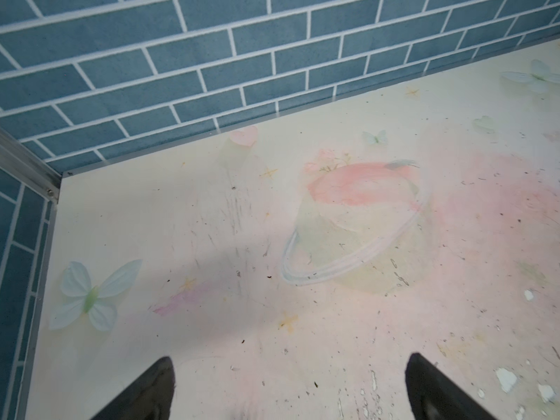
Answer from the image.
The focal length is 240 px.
Would you say the point at (25, 15) sits under 200 mm away from the camera? Write 1 for yes and 0 for no.

0

What's the range from the camera to the point at (254, 175)? In mm, please. Roughly is fine. Number only.

393

The point at (395, 52) vs the point at (546, 211): is the first one nearer the camera? Write 1 for yes and 0 for no.

0

Does the camera see the point at (204, 73) from a shorter distance than the point at (538, 302)? Write 1 for yes and 0 for no.

0

Say the depth of the point at (525, 105). In mm, please. Roughly is fine. Number only.

434

